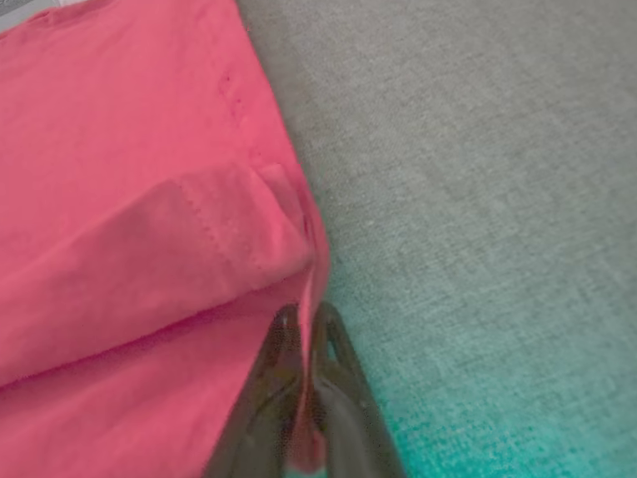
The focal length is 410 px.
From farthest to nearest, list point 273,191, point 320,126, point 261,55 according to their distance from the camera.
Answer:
point 261,55 > point 320,126 > point 273,191

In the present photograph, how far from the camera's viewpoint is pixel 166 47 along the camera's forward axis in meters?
0.156

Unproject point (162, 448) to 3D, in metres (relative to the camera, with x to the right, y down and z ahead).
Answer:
(-0.035, 0.048, 0.087)

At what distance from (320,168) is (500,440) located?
0.086 metres

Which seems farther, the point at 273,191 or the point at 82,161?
the point at 82,161

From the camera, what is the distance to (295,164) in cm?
11.7

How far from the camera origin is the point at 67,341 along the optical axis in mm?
93

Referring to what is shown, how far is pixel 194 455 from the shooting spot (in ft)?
0.281

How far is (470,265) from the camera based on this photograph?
0.344 feet

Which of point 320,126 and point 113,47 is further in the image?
point 113,47

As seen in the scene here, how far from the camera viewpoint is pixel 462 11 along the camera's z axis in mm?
159

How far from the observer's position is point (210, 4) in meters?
0.154

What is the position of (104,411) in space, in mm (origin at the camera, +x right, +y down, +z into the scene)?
(-52, 42, 93)

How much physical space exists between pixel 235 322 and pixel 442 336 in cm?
5.1

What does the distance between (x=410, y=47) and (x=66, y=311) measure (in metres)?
0.137

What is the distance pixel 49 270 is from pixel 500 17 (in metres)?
0.164

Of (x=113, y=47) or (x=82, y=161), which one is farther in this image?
(x=113, y=47)

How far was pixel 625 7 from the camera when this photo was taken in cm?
14.8

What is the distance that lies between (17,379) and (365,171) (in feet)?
0.359

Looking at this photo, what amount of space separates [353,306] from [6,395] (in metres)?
0.094

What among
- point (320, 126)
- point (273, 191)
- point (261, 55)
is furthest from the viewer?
point (261, 55)

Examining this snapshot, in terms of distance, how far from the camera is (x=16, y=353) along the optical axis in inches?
3.61

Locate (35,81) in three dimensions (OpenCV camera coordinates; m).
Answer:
(-0.118, -0.066, 0.171)
